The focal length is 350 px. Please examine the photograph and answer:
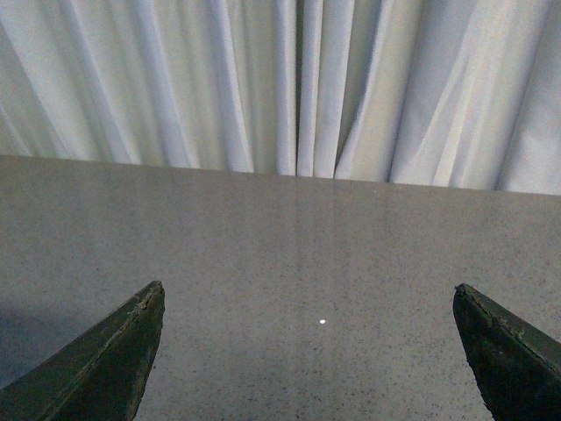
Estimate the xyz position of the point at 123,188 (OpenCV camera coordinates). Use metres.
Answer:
(-0.303, -0.051, 0.668)

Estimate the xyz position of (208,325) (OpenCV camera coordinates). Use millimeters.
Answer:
(-79, 122, 382)

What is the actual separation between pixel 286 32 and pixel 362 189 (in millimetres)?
286

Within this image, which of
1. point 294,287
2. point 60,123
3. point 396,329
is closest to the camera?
point 396,329

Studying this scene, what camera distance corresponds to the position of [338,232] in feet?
1.704

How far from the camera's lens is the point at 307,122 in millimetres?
596

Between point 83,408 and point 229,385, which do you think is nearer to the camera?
point 83,408

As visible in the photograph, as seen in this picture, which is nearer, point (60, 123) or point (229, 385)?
point (229, 385)

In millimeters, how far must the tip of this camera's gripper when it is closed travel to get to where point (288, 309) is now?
310

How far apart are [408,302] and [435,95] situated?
310 millimetres

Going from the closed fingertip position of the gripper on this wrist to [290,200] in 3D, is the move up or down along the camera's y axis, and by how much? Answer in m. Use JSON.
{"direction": "up", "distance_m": 0.047}

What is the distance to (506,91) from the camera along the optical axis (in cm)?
52.4

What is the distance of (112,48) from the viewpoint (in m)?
0.642

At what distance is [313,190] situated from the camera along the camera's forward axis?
63.1 centimetres

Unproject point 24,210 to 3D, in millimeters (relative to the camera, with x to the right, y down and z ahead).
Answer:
(-446, -8, 601)

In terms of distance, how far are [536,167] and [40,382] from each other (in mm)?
675

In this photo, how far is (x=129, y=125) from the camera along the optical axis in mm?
721

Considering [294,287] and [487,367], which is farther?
[294,287]

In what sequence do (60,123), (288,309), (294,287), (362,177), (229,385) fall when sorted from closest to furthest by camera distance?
(229,385) → (288,309) → (294,287) → (362,177) → (60,123)

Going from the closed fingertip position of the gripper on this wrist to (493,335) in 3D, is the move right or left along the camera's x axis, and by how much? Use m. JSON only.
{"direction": "right", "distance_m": 0.043}

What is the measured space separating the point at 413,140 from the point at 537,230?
222 millimetres

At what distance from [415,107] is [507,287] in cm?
29.1

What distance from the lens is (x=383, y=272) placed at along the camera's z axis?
0.442m

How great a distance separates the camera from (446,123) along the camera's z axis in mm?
534

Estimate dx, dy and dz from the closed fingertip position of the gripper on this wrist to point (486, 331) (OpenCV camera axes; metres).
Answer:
(0.042, 0.006, -0.016)

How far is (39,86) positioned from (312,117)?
0.545 meters

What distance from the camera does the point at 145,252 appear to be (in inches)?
19.53
